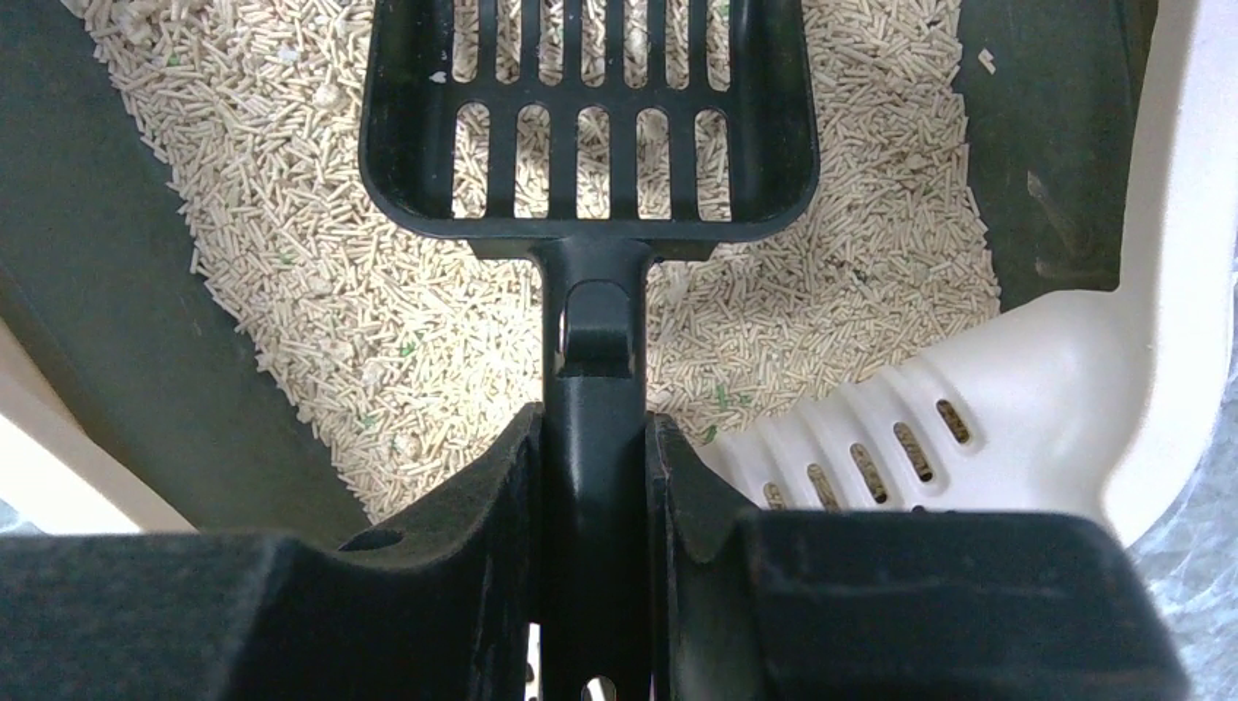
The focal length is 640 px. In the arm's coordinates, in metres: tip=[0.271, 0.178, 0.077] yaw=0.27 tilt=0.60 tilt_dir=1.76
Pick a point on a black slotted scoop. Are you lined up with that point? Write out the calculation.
Black slotted scoop: pixel (594, 254)
Going straight down, the gripper lands at: (606, 427)
Gap right in the image ≈ -0.002 m
Gap up in the image ≈ 0.040 m
Image right, in the arm's axes = (cos(yaw), sin(yaw)) = (cos(0.27), sin(0.27)) = (0.964, 0.267)
Image up, in the arm's axes = (-sin(yaw), cos(yaw)) = (-0.267, 0.964)
Move = gap right * image right + gap up * image up = -0.002 * (0.964, 0.267) + 0.040 * (-0.267, 0.964) = (-0.013, 0.038) m
New position = tip + move = (0.271, 0.178) + (-0.013, 0.038) = (0.258, 0.216) m
Distance to move = sqrt((-0.013)^2 + 0.038^2) = 0.040 m
Lined up (within 0.02 m)? 0.040 >= 0.02, so no
